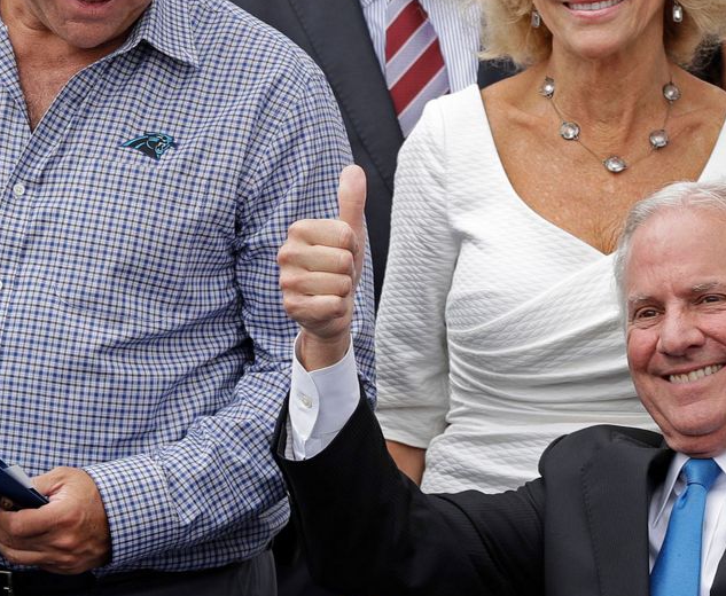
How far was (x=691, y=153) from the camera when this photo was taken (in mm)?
7615

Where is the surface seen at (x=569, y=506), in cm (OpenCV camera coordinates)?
(31, 31, 662)

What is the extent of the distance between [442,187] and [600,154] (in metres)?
0.30

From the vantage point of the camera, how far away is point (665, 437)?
262 inches

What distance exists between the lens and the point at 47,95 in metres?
6.92

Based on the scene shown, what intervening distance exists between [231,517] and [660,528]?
2.09 ft

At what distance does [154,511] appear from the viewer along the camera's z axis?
6414mm

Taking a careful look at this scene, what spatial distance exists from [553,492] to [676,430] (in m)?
0.25

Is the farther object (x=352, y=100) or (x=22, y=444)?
(x=352, y=100)

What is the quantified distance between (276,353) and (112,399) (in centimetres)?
31

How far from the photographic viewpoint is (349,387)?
6.25 m

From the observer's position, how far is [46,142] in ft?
22.2

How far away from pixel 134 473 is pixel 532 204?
4.36ft

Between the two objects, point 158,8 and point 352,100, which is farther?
point 352,100

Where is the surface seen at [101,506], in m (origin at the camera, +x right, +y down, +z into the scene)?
(-0.37, 0.30, 6.35)

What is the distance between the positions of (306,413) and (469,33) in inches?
102

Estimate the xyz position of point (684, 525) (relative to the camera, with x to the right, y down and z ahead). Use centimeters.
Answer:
(47, 33, 646)

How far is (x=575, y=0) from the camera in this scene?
7586 millimetres

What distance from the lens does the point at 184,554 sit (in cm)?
674

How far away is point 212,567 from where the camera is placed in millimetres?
6855

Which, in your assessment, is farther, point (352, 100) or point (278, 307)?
point (352, 100)
